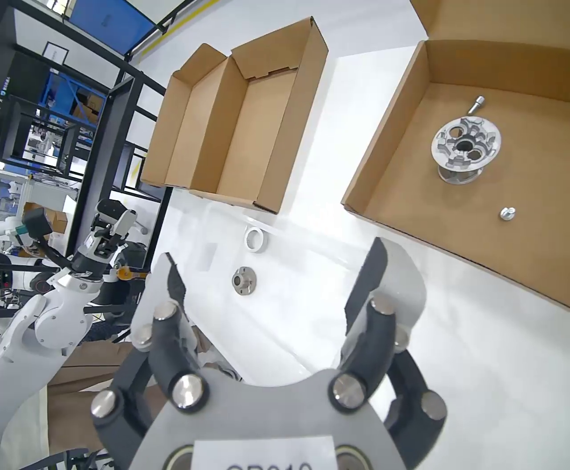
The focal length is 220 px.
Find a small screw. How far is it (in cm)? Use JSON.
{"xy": [506, 214], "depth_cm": 20.8}
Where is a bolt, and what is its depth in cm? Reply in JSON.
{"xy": [475, 104], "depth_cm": 23.2}
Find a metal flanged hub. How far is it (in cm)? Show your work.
Location: (244, 280)
Opposite edges: (244, 266), (244, 295)
Size in the image = 295 − 266 = 29 px
Real size ≈ 5.5 cm
Distance = focal length × real size ÷ size in the image = 220 × 5.5 ÷ 29 = 41.7 cm
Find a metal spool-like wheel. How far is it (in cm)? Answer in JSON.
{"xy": [466, 146], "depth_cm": 20.0}
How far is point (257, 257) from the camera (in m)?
0.418
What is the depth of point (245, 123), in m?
0.493
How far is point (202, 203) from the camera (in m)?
0.550
